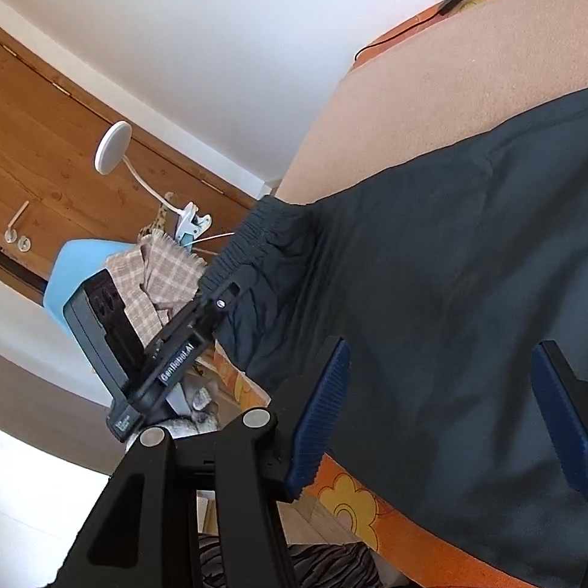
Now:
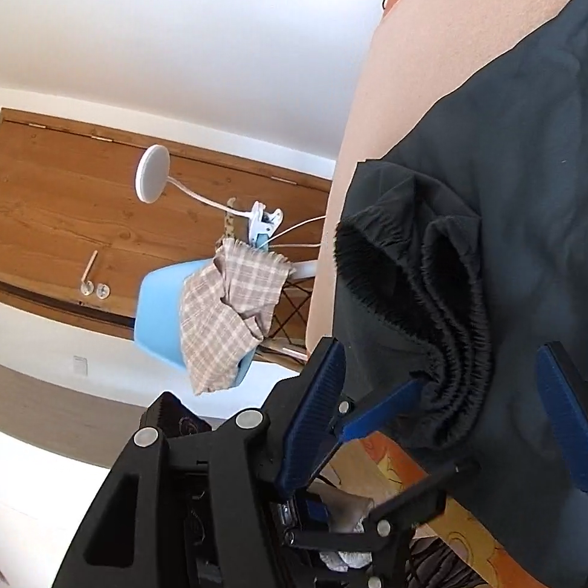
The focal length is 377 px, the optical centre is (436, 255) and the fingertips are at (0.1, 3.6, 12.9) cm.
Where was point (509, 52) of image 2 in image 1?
[448, 148]
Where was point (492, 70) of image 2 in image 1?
[431, 158]
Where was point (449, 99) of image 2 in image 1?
[391, 171]
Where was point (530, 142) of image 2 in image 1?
[444, 219]
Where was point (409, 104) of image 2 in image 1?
[356, 162]
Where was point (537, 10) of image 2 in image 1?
[478, 119]
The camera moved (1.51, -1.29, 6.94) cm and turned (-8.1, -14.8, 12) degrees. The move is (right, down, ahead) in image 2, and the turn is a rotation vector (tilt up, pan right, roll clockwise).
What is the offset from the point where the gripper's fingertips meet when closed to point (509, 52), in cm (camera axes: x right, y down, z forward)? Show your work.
Match in image 1: (448, 148)
Lens distortion: too large to triangulate
Estimated depth ≈ 18.9 cm
Right of the camera ≈ 4.2 cm
Down from the camera ≈ -11.5 cm
From the fingertips = (right, down, depth) − fingertips = (4.2, -11.5, 18.9) − (0.1, 3.6, 12.9) = (4.1, -15.1, 6.0) cm
Would the fingertips close on that exact spot? no
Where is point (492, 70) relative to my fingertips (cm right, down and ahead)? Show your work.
Match in image 1: (431, 158)
Lens distortion: too large to triangulate
Estimated depth ≈ 20.0 cm
Right of the camera ≈ 3.3 cm
Down from the camera ≈ -10.9 cm
From the fingertips = (right, down, depth) − fingertips = (3.3, -10.9, 20.0) − (0.1, 3.6, 12.9) = (3.2, -14.5, 7.1) cm
Would the fingertips close on that exact spot? no
